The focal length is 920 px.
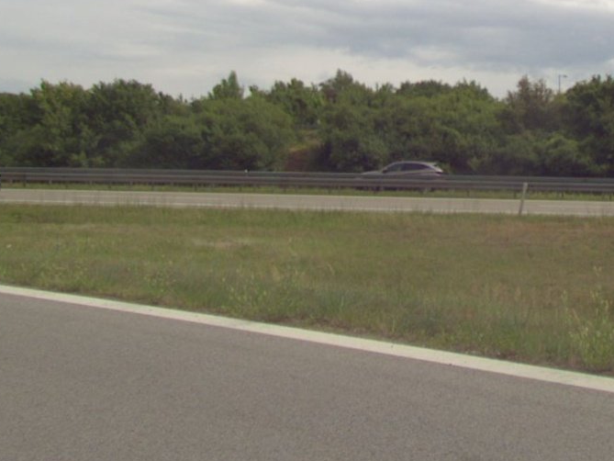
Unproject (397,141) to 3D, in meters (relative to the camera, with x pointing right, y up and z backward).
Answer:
(6.06, 5.69, -60.01)

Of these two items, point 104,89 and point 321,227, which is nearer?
point 321,227

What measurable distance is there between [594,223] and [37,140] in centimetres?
4856

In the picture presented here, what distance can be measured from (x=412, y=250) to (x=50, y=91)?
52009 mm

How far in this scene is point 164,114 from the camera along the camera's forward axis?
68411 millimetres

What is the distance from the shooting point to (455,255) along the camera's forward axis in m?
20.9

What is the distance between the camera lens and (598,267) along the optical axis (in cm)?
1990

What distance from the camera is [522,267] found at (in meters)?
19.7

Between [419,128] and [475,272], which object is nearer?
[475,272]

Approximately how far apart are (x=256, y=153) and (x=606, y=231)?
120ft

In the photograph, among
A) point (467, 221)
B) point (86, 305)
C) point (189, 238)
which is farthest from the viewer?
point (467, 221)

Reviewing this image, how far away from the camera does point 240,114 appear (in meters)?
64.2

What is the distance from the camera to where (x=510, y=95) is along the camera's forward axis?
200ft

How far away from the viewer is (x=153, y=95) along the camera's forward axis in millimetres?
67554

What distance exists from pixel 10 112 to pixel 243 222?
4571 cm

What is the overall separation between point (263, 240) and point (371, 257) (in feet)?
12.2

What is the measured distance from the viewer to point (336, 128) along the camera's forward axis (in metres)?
62.7

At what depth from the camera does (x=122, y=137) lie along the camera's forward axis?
6280 cm

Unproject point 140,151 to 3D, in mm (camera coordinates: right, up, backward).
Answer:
(-10759, 5109, -60967)

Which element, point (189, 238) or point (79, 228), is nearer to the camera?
point (189, 238)

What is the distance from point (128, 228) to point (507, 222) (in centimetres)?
1074

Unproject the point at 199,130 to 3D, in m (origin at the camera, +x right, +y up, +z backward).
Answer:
(-6.94, 6.40, -60.67)

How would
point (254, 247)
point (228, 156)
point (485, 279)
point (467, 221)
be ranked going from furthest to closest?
1. point (228, 156)
2. point (467, 221)
3. point (254, 247)
4. point (485, 279)
